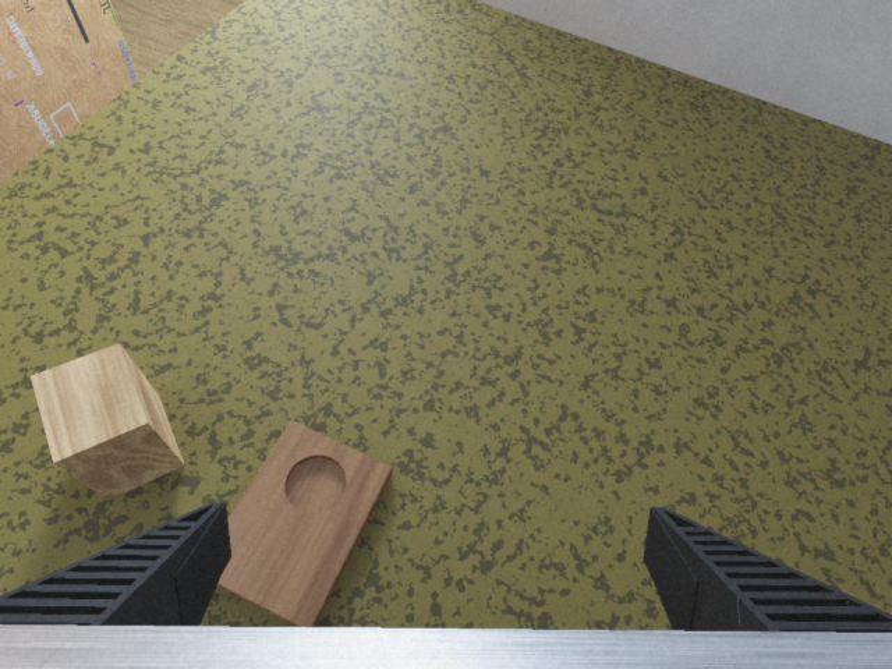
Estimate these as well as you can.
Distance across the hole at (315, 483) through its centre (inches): 0.9 inches
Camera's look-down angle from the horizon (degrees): 58 deg
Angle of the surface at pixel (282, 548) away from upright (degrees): 90 deg
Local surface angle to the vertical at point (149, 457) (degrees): 0 deg
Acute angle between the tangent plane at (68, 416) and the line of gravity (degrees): 90 deg
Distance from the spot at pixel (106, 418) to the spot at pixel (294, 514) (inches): 2.9 inches
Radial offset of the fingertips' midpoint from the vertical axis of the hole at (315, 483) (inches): 2.1 inches
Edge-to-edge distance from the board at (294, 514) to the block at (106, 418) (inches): 1.2 inches
